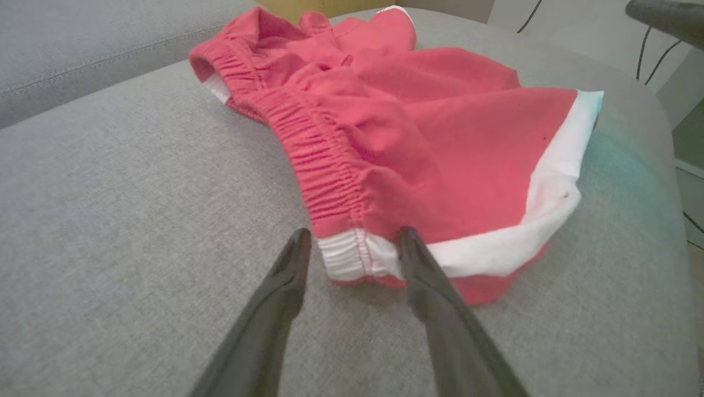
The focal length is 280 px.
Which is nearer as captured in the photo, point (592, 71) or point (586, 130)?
point (586, 130)

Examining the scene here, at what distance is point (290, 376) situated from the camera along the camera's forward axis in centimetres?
9.1

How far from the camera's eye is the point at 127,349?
0.300 feet

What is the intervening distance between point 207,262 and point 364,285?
0.068 m

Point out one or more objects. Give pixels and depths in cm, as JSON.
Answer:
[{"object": "elastic waistband", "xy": [325, 167], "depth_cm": 10.1}]

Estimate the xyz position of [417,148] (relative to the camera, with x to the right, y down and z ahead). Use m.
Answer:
(0.030, -0.022, 0.125)

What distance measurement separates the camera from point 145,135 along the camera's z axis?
6.83 inches

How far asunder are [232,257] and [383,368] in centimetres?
7.6

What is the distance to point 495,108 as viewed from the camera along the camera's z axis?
171 millimetres

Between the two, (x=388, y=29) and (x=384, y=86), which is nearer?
(x=384, y=86)

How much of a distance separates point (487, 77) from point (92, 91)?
0.492m

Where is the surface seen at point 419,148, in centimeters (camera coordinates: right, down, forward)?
(3.1, -2.3, 12.6)

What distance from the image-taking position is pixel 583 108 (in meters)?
0.193

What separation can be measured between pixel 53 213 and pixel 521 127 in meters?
0.267

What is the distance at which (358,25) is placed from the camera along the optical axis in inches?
9.93

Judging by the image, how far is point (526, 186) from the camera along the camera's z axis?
16.6 centimetres

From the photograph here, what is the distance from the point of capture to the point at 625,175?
20.6 centimetres

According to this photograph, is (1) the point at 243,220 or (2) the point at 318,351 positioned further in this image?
(1) the point at 243,220
